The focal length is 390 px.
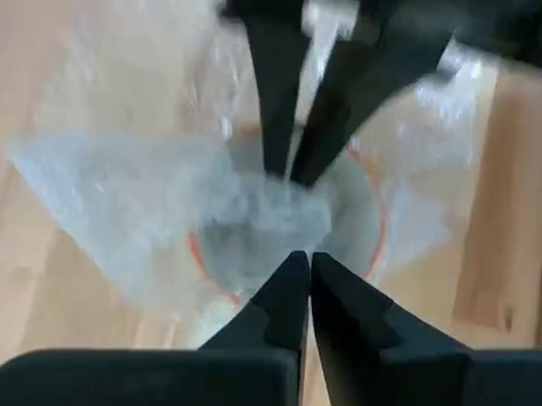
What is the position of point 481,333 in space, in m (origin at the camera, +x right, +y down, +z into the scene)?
(0.137, 0.085, 0.245)

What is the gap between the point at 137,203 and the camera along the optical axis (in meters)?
0.24

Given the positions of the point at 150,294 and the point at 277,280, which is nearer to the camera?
the point at 277,280

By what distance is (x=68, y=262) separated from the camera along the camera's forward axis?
230 millimetres

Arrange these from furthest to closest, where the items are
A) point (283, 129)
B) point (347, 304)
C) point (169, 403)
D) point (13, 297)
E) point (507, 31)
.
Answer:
point (13, 297)
point (283, 129)
point (507, 31)
point (347, 304)
point (169, 403)

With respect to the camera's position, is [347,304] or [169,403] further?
[347,304]

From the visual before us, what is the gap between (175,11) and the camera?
24.8cm

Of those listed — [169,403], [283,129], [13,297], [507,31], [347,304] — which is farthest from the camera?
[13,297]

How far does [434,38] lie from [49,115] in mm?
221

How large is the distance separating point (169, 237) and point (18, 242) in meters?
0.09

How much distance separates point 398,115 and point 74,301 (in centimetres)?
23.1

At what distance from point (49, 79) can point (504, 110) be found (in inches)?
11.58

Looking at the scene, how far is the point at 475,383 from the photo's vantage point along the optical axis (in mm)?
35

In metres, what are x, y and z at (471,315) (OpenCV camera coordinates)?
(0.131, 0.073, 0.246)

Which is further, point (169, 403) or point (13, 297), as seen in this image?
point (13, 297)

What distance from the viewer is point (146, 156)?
239 millimetres

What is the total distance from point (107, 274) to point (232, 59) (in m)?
0.15

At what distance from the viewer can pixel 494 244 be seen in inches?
9.89

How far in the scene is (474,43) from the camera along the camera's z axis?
0.11 m

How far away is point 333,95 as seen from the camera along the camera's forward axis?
12.6 centimetres

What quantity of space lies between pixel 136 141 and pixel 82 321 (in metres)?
0.11

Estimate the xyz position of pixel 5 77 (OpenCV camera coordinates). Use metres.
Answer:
(-0.159, -0.075, 0.237)

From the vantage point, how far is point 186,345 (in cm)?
23.1
